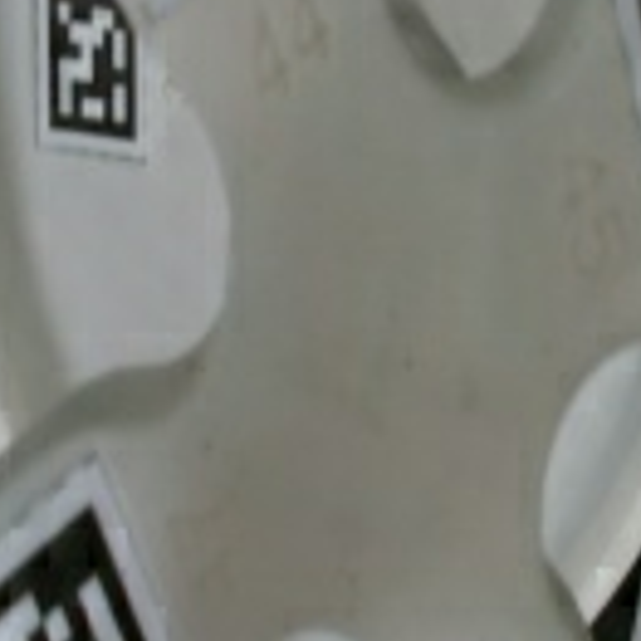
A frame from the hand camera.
> Roughly how much farther back than pixel x=354, y=70 is pixel x=193, y=144 (metres)? Digits only.
0.112
> Report the depth value at pixel x=354, y=570. [metres] Digits only.
0.092
> Which of the two, pixel x=41, y=80 or pixel x=565, y=149, is further from the camera?
pixel x=41, y=80
